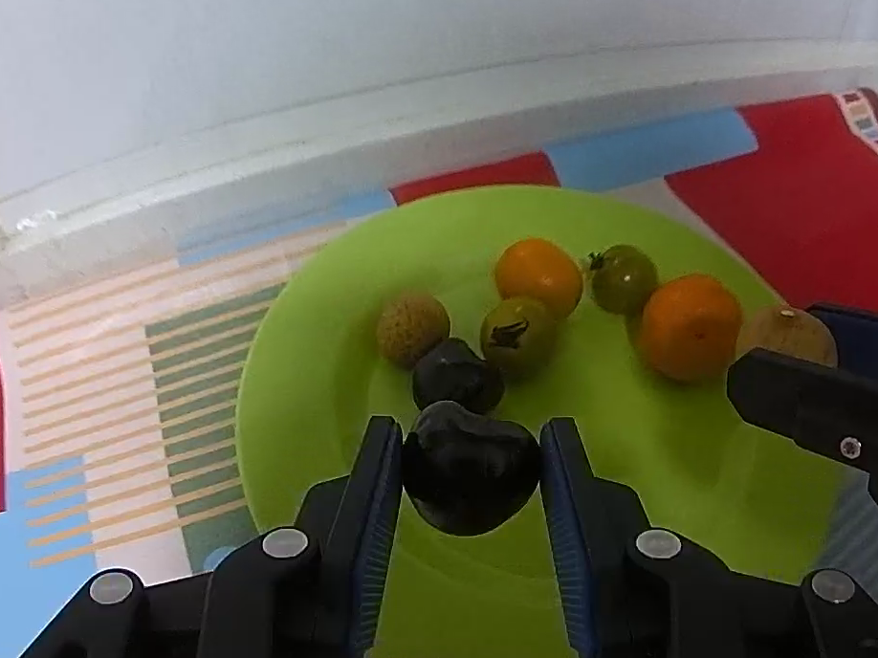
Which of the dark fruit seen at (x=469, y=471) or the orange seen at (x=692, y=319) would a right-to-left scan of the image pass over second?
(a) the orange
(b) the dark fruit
(b)

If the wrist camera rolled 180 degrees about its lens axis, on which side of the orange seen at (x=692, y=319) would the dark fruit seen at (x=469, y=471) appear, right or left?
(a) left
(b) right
(b)

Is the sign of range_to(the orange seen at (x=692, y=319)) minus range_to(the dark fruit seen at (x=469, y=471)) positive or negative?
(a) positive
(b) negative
(a)

